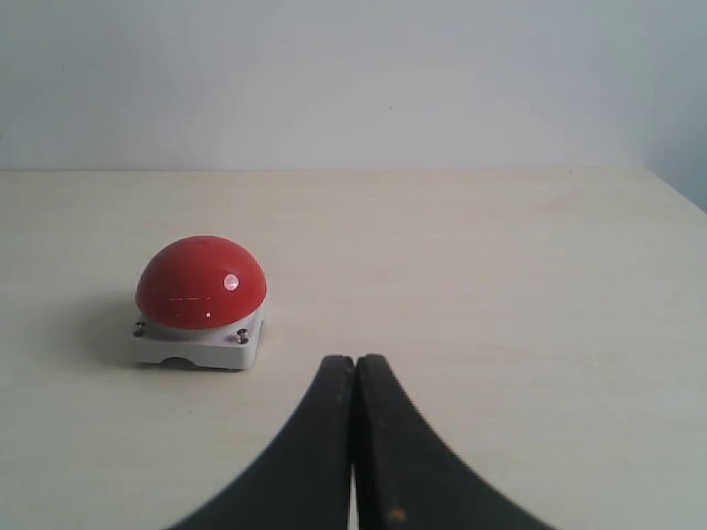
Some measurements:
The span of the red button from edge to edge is 0.085 m.
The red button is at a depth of 0.355 m.
